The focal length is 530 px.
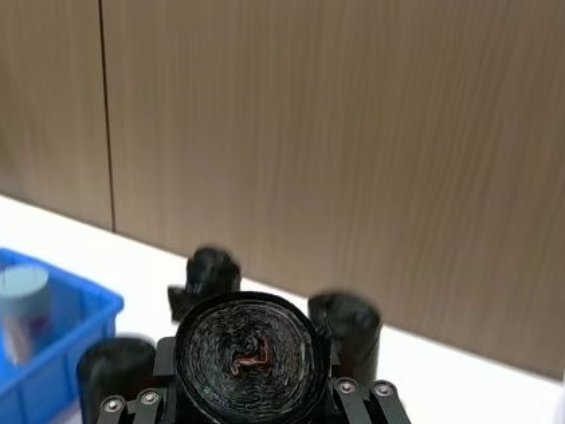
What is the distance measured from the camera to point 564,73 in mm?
436

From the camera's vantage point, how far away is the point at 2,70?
2.245ft

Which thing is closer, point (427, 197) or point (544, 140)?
point (544, 140)

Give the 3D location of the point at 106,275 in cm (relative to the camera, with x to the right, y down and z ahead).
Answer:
(-21.4, 7.8, 63.0)

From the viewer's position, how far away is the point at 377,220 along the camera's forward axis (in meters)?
0.551

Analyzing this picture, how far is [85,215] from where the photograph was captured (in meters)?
0.730

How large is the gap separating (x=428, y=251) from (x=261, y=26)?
28.0 cm

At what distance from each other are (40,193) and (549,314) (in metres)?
0.658

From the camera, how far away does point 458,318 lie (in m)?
0.557

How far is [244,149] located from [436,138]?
202 mm

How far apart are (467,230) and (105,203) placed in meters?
0.456

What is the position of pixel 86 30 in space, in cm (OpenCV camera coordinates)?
(-23.5, -21.8, 60.4)

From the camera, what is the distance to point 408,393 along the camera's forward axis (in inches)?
20.05

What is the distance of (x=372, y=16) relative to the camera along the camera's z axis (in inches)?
18.71

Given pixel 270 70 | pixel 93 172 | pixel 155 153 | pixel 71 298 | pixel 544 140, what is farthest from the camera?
pixel 93 172

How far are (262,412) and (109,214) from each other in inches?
24.59

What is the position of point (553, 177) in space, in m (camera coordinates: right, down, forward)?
(0.229, -0.030, 0.469)

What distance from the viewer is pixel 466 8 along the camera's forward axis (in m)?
0.444

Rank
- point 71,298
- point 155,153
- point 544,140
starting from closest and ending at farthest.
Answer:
point 544,140 → point 71,298 → point 155,153

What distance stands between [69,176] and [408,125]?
0.466 meters

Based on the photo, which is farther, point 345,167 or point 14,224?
point 14,224

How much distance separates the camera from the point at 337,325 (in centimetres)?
32.5
